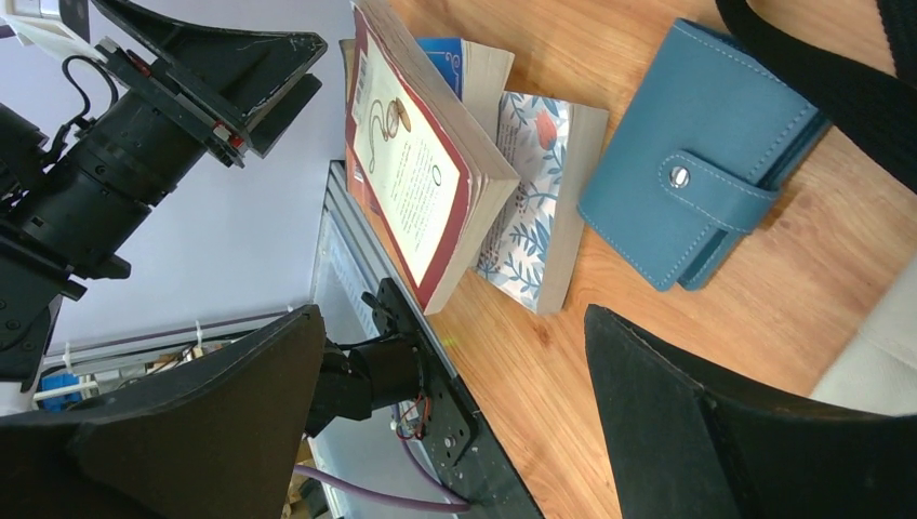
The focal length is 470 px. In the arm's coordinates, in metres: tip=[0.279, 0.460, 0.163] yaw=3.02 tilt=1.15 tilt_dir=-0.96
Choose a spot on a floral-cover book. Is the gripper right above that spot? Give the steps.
Floral-cover book: at (535, 216)
Where the gripper would land: (668, 273)
Error right in the image ~ -0.082 m
Error up in the image ~ 0.024 m
Image right, in the arm's axes = (cos(yaw), sin(yaw)) = (cos(3.02), sin(3.02)) = (-0.993, 0.121)
Image up, in the arm's axes = (-sin(yaw), cos(yaw)) = (-0.121, -0.993)
Move = error right * image right + error up * image up = -0.082 * (-0.993, 0.121) + 0.024 * (-0.121, -0.993) = (0.079, -0.034) m
Target = tip + move = (0.279, 0.460) + (0.079, -0.034) = (0.358, 0.426) m
Distance to move = sqrt(0.079**2 + (-0.034)**2) = 0.086 m
Lined up (within 0.02 m)? 0.086 >= 0.02, so no
